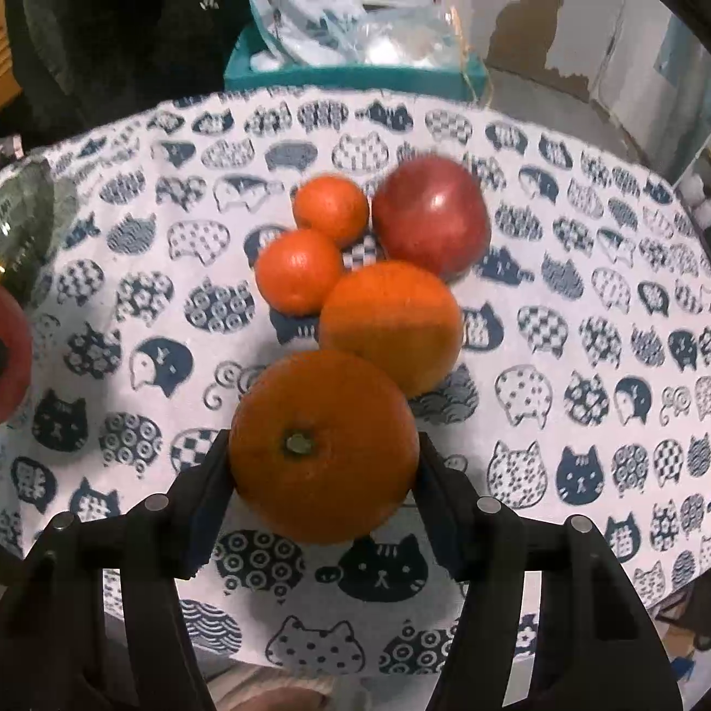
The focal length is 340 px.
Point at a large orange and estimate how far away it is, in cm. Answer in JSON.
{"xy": [323, 446], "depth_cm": 8.3}
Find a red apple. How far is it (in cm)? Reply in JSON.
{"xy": [430, 214], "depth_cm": 14.0}
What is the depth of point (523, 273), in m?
0.190
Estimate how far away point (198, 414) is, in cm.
16.7
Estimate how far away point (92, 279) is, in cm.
18.3
